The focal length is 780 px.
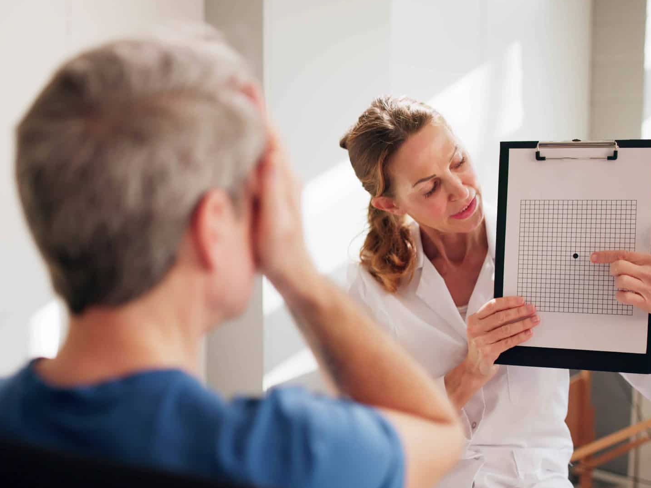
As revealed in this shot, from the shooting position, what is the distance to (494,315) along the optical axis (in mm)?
1264

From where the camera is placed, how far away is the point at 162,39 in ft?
1.99

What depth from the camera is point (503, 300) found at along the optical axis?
1266 mm

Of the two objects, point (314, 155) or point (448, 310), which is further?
point (314, 155)

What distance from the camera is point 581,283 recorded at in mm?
1261

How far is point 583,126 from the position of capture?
9.44 ft

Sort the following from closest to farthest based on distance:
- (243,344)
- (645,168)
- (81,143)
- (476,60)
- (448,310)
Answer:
(81,143) < (645,168) < (448,310) < (243,344) < (476,60)

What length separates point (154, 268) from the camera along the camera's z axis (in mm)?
573

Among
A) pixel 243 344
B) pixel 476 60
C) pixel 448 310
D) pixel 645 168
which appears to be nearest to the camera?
pixel 645 168

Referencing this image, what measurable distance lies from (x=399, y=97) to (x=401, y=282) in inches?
14.3

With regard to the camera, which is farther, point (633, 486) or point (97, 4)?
point (633, 486)

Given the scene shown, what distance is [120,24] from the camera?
68.7 inches

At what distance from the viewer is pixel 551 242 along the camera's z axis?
1280mm

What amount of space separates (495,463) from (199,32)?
1024 mm

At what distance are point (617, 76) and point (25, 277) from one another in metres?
2.12

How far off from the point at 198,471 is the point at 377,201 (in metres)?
1.07

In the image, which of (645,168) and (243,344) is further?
(243,344)

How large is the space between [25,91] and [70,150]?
1.11m

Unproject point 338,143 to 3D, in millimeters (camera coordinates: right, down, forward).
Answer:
(35, -262, 2044)

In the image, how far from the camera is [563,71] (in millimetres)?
2774

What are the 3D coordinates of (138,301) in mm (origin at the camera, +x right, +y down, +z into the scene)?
(-139, 43, 589)

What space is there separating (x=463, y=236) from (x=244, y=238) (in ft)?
3.42

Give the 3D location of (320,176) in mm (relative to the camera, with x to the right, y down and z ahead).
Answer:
(-11, -175, 2032)
